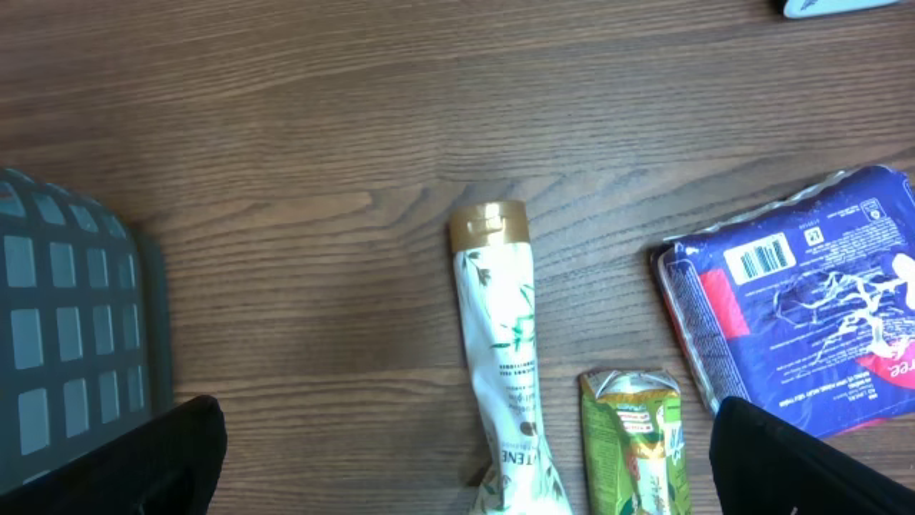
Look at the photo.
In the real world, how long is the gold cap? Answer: 4.6 centimeters
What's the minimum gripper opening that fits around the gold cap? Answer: 2.4 centimeters
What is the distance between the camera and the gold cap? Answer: 26.8 centimeters
